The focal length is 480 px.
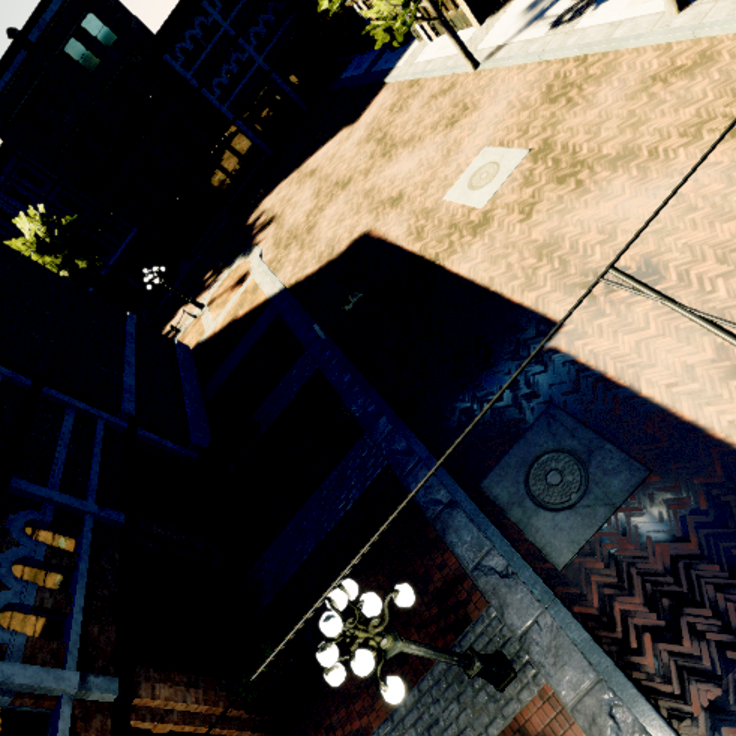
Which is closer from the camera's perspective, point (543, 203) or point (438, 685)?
point (438, 685)

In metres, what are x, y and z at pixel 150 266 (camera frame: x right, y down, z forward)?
(-17.91, -8.46, 38.01)

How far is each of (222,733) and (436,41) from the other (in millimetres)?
26008

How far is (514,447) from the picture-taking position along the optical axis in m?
9.23

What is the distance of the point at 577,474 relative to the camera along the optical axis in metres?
8.23

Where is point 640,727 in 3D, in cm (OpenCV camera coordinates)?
(324, 428, 620)

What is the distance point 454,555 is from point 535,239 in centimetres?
733

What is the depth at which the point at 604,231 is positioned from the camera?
33.5 ft

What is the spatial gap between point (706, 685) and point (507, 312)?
7032mm

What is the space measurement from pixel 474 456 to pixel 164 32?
32.5 meters

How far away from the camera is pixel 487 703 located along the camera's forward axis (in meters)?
7.42

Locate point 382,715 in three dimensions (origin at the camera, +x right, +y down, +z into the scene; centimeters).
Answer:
(22, 579, 841)

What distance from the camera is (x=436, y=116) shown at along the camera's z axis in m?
18.2

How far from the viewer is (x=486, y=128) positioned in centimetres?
1538

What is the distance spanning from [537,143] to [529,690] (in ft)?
41.2

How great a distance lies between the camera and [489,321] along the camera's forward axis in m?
11.2

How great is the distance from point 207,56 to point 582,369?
32.1m

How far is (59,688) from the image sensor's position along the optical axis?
7258mm

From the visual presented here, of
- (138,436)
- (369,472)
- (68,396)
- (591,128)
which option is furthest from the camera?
(138,436)

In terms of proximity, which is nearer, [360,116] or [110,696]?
[110,696]

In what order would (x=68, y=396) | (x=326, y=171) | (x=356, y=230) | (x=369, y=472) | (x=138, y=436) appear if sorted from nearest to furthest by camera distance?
(x=369, y=472)
(x=68, y=396)
(x=138, y=436)
(x=356, y=230)
(x=326, y=171)

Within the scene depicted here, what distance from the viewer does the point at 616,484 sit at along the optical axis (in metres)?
7.75
